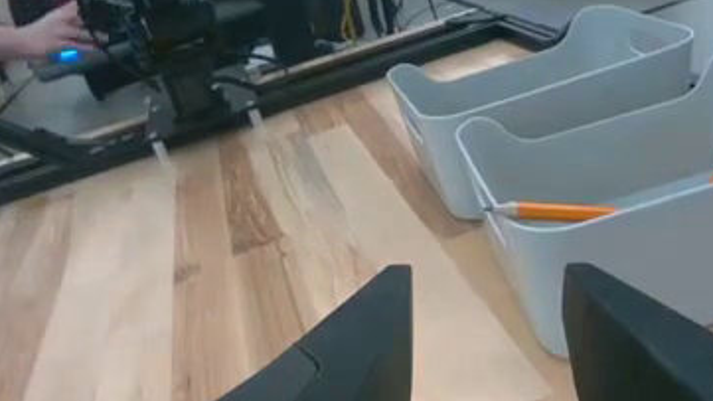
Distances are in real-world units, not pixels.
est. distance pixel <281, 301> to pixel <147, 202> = 257 mm.
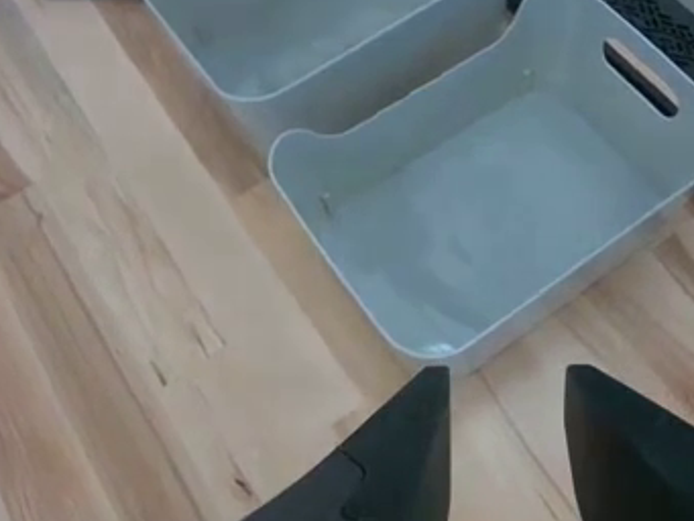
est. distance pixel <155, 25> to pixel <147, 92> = 58 mm.
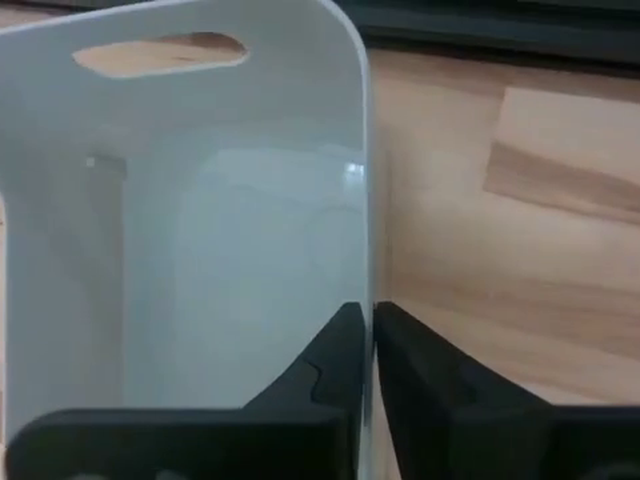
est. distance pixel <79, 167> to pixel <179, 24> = 79 mm.
